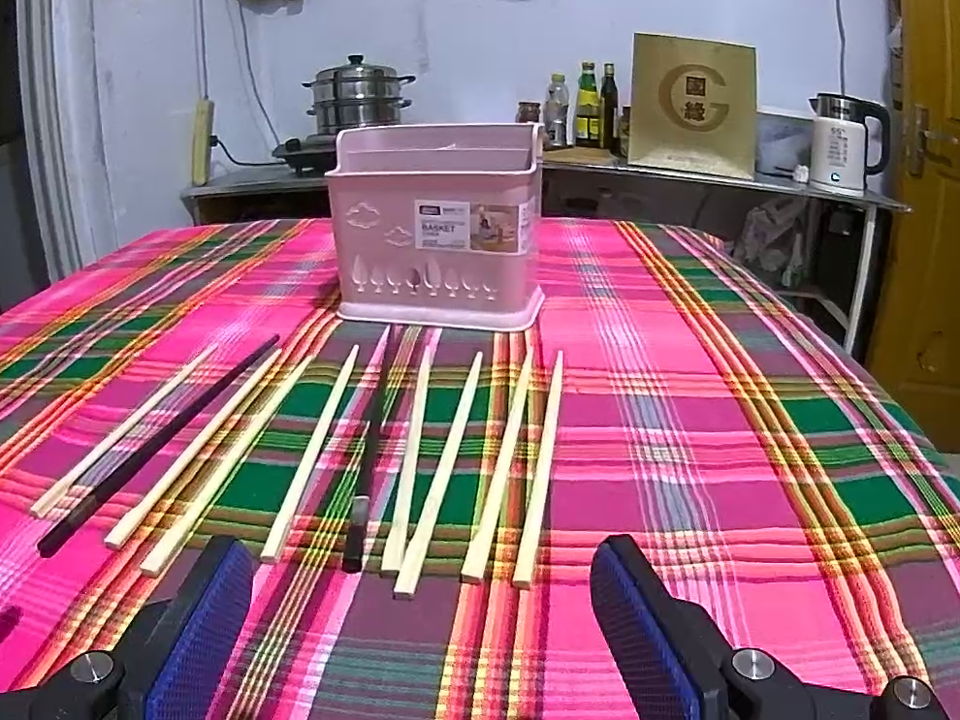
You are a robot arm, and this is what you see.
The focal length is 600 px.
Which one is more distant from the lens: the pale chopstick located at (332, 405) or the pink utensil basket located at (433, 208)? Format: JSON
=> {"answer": "pink utensil basket"}
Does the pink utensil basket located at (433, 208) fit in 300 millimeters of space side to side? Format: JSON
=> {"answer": true}
